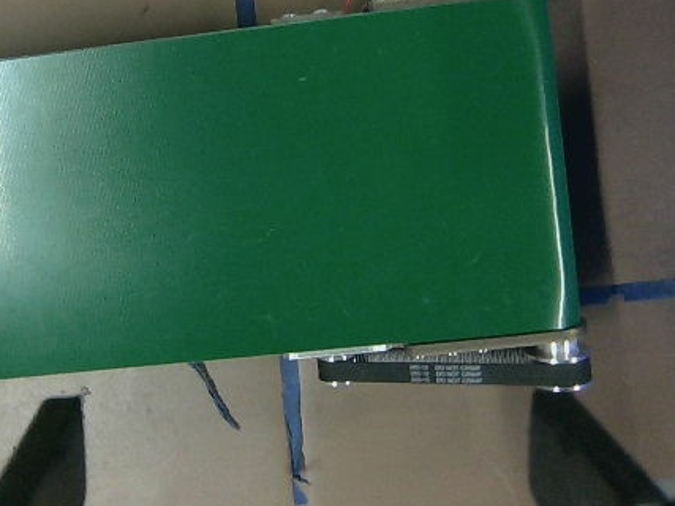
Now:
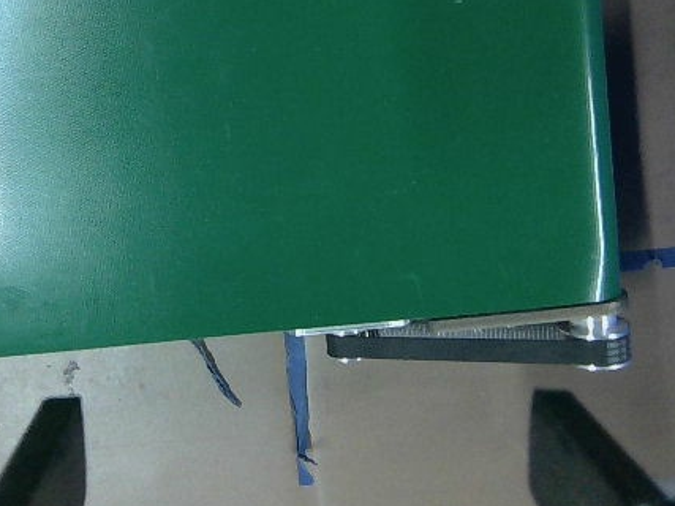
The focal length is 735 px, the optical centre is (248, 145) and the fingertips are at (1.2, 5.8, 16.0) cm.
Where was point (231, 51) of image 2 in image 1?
[227, 107]
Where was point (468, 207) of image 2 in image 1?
[443, 243]
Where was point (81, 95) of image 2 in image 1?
[84, 148]
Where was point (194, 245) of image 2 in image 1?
[192, 278]
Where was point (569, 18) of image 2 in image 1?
[528, 79]
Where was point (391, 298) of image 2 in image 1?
[375, 323]
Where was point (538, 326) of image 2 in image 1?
[507, 351]
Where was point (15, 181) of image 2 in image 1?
[17, 223]
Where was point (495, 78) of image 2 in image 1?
[465, 130]
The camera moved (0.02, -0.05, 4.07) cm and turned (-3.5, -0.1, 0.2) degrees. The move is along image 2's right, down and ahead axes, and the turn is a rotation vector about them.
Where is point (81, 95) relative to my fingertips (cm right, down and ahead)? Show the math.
In image 1: (84, 148)
Lens distortion: small
With the camera's turn undone = (84, 148) rotated by (3.5, 0.1, -0.2) degrees = (85, 104)
Disparity in y = 104 - 95 = 9 px, too small to triangulate
Depth by eye ≈ 29.9 cm
Right of the camera = (x - centre x) · depth / focal length = (81 - 248) · 29.9 / 735 = -6.8 cm
Down from the camera = (y - centre y) · depth / focal length = (95 - 145) · 29.9 / 735 = -2.0 cm
From the fingertips = (right, down, depth) - fingertips = (-6.8, -2.0, 29.9) - (1.2, 5.8, 16.0) = (-8.0, -7.8, 13.9) cm
Between the fingers? no
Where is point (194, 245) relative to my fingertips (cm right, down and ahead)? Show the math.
In image 1: (192, 278)
Lens distortion: small, but the shift is too small to rely on once the turn is undone
Depth by eye ≈ 30.2 cm
Right of the camera = (x - centre x) · depth / focal length = (194 - 248) · 30.2 / 735 = -2.2 cm
Down from the camera = (y - centre y) · depth / focal length = (245 - 145) · 30.2 / 735 = 4.1 cm
From the fingertips = (right, down, depth) - fingertips = (-2.2, 4.1, 30.2) - (1.2, 5.8, 16.0) = (-3.4, -1.7, 14.2) cm
Between the fingers? no
